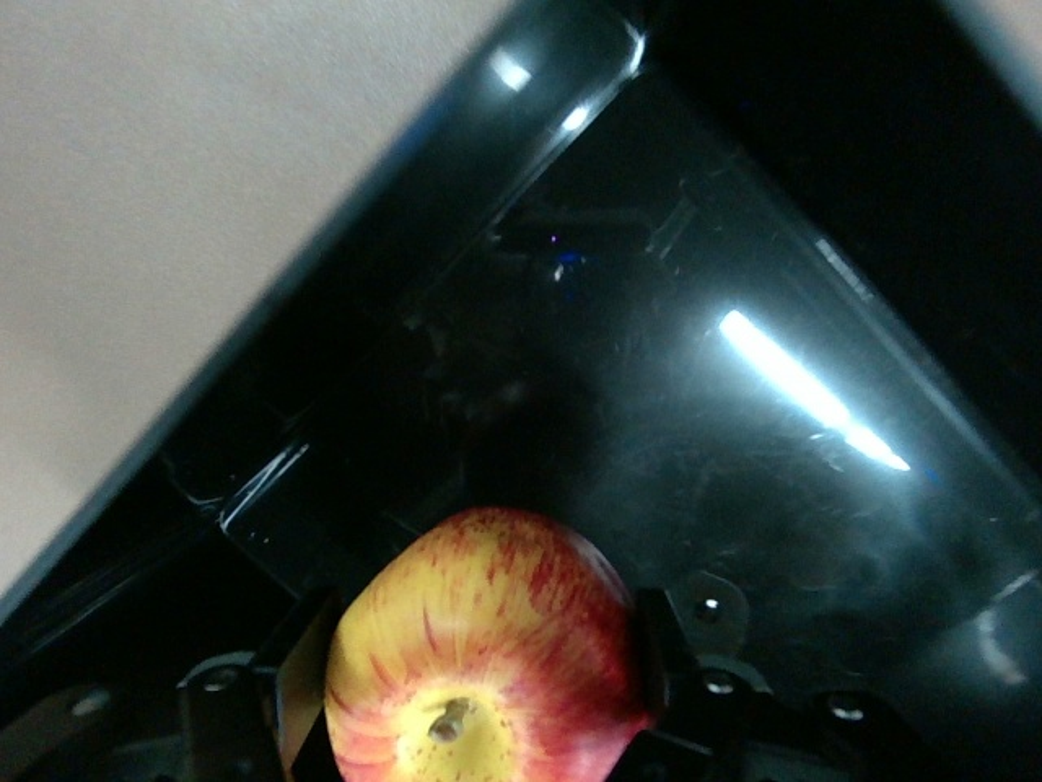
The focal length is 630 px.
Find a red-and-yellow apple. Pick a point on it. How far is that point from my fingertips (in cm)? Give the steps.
Where the fingertips would meet: pixel (486, 636), depth ≈ 16.4 cm
Red-and-yellow apple: pixel (481, 652), depth ≈ 12.3 cm
Forward = object depth - fingertip depth = 12.3 - 16.4 = -4.1 cm
Right of the fingertips ≈ 0.2 cm
Down from the fingertips ≈ -1.3 cm
Distance = √(forward² + right² + down²) = √((-4.1)² + 0.2² + (-1.3)²) = 4.3 cm
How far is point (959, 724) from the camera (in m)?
0.230
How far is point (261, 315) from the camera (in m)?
0.213
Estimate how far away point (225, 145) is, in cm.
20.0
